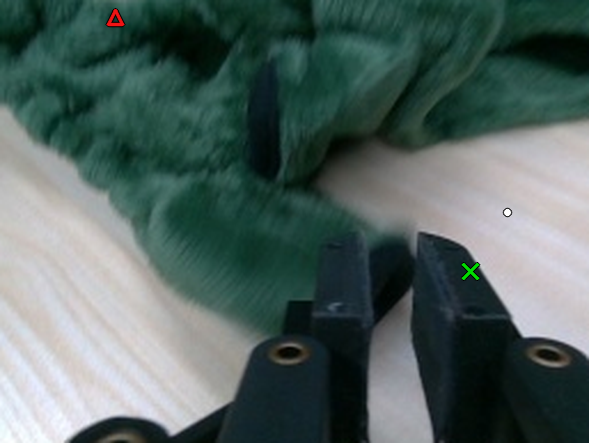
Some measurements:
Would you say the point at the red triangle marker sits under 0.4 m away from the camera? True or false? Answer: True
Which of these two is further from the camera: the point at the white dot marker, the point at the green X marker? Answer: The point at the white dot marker is further.
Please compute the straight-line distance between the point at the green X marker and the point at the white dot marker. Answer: About 0.102 m, straight-line.
